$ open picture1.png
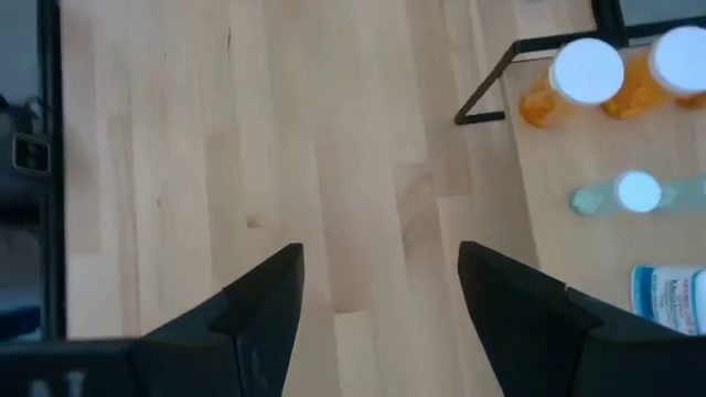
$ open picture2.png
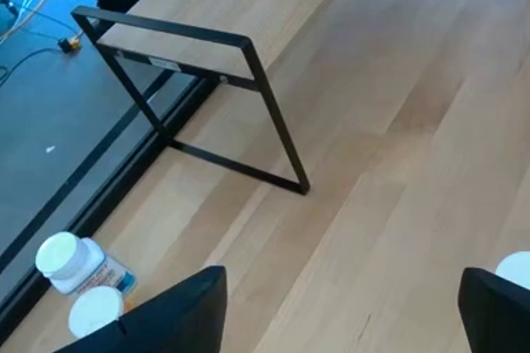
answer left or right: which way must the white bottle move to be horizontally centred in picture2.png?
right

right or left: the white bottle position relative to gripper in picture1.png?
right

